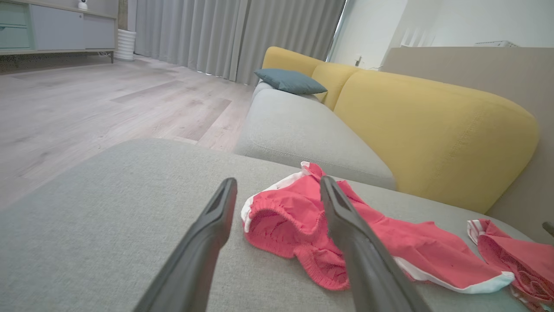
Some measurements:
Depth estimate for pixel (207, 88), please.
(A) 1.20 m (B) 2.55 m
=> B
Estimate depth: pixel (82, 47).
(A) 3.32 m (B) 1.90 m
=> B
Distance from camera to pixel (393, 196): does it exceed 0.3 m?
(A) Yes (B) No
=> A
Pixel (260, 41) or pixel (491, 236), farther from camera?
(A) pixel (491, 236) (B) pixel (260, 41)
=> B
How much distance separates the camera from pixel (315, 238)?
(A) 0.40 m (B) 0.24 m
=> B
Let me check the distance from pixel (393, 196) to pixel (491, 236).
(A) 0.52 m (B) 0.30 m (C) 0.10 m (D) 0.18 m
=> D
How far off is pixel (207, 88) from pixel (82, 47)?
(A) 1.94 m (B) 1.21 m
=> B
